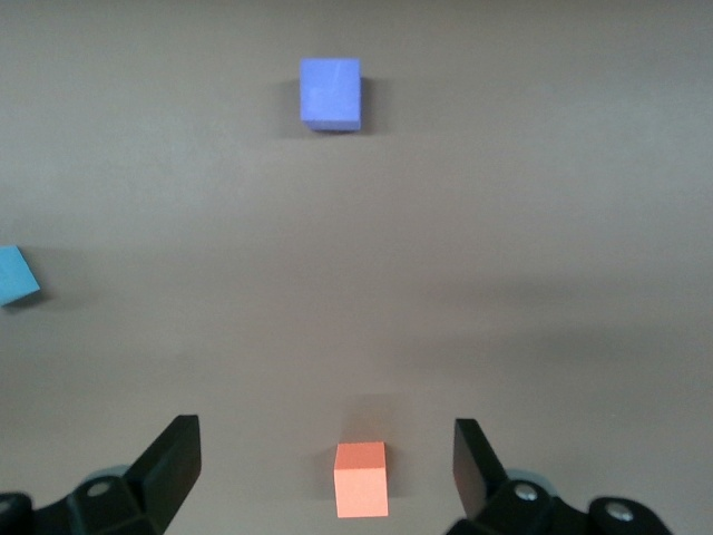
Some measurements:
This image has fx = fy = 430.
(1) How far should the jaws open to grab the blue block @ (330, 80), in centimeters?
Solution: 6.0 cm
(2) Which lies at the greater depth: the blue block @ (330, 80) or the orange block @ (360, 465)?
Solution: the orange block
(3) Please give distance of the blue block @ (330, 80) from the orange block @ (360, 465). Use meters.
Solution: 0.431 m
